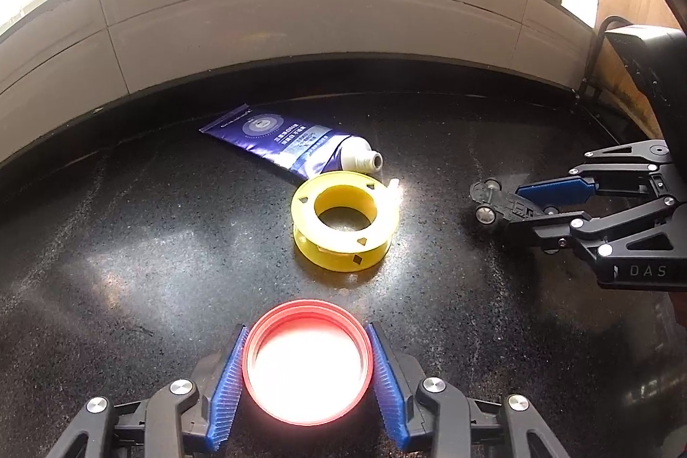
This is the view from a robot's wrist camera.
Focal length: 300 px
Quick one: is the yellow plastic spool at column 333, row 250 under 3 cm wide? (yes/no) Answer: no
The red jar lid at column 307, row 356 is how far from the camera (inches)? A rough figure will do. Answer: 4 in
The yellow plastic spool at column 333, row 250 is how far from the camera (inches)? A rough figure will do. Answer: 5 in
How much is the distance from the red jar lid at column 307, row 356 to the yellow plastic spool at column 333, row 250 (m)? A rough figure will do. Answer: 0.05 m
